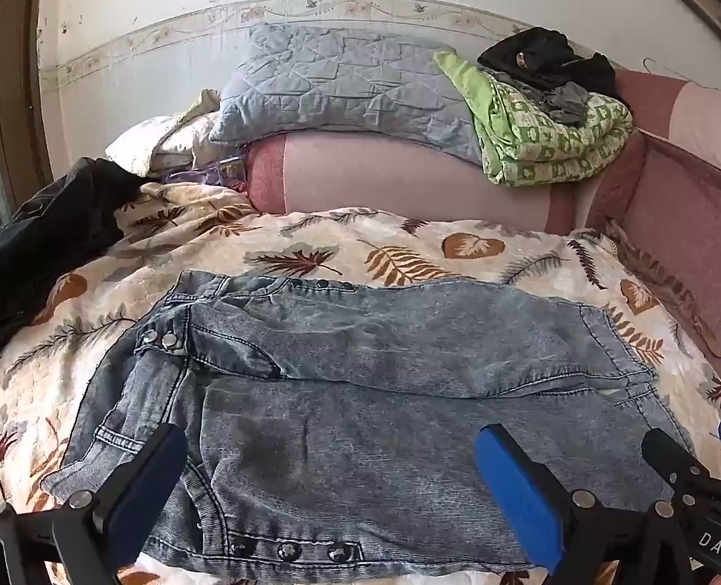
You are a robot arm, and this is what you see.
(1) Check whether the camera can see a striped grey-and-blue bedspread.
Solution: no
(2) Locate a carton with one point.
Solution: I can't answer that: there isn't a carton in the photo.
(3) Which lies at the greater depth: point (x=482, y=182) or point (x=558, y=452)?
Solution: point (x=482, y=182)
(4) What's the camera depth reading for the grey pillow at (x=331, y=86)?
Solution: roughly 62 cm
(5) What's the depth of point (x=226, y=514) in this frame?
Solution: roughly 17 cm
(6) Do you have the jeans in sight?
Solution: yes
